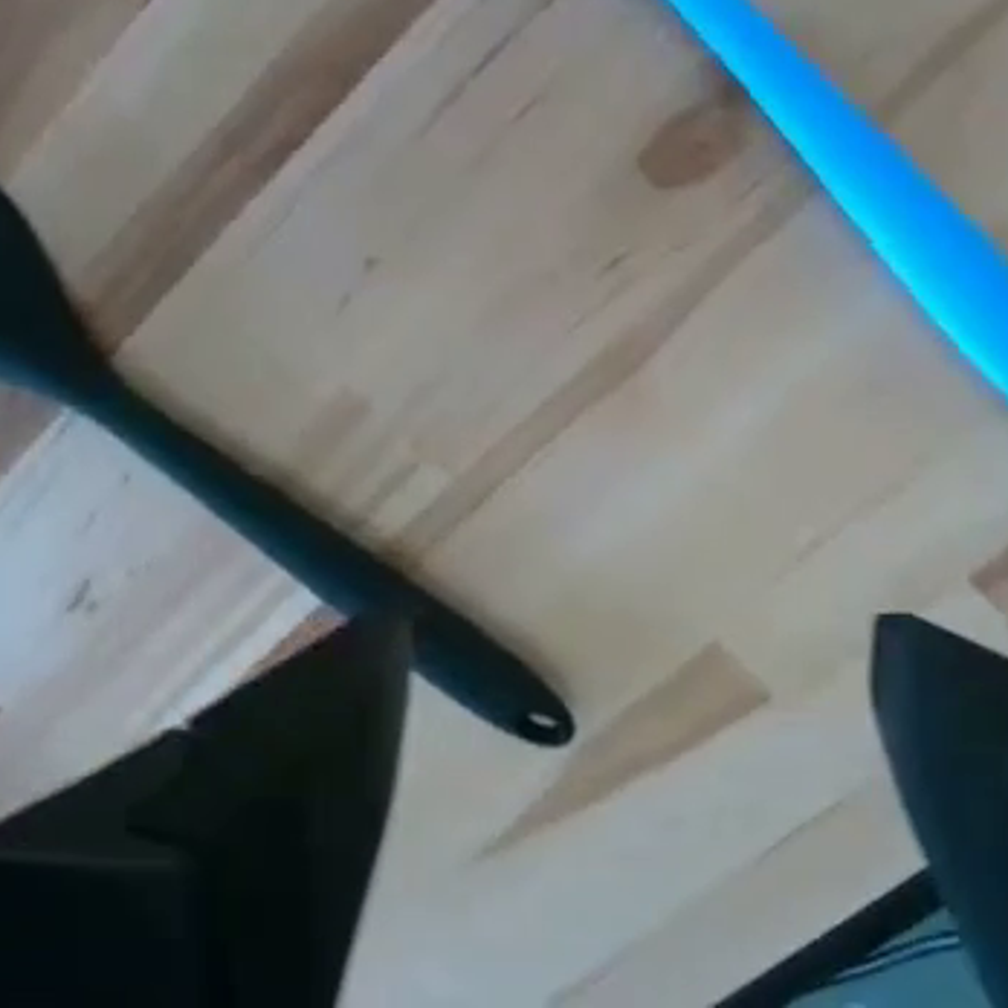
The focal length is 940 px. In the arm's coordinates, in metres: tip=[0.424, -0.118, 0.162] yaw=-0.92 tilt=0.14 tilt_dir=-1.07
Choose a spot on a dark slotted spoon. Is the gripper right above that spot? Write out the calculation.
Dark slotted spoon: pixel (50, 372)
Spot straight below the gripper: (507, 365)
Offset right in the picture: about -0.114 m
Offset up in the picture: about 0.002 m
Picture right, in the arm's axes = (cos(yaw), sin(yaw)) = (cos(-0.92), sin(-0.92)) = (0.606, -0.796)
Picture up, in the arm's axes = (-sin(yaw), cos(yaw)) = (0.796, 0.606)
Move = offset right * picture right + offset up * picture up = -0.114 * (0.606, -0.796) + 0.002 * (0.796, 0.606) = (-0.067, 0.092) m
Target = tip + move = (0.424, -0.118) + (-0.067, 0.092) = (0.357, -0.026) m
Distance to move = sqrt((-0.067)^2 + 0.092^2) = 0.114 m
Lined up (within 0.02 m)? 0.114 >= 0.02, so no
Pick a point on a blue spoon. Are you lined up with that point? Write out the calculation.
Blue spoon: pixel (861, 166)
Spot straight below the gripper: (507, 365)
Offset right in the picture: about 0.083 m
Offset up in the picture: about 0.050 m
Picture right, in the arm's axes = (cos(yaw), sin(yaw)) = (cos(-0.92), sin(-0.92)) = (0.606, -0.796)
Picture up, in the arm's axes = (-sin(yaw), cos(yaw)) = (0.796, 0.606)
Move = offset right * picture right + offset up * picture up = 0.083 * (0.606, -0.796) + 0.050 * (0.796, 0.606) = (0.090, -0.036) m
Target = tip + move = (0.424, -0.118) + (0.090, -0.036) = (0.514, -0.154) m
Distance to move = sqrt(0.090^2 + (-0.036)^2) = 0.097 m
Lined up (within 0.02 m)? 0.097 >= 0.02, so no
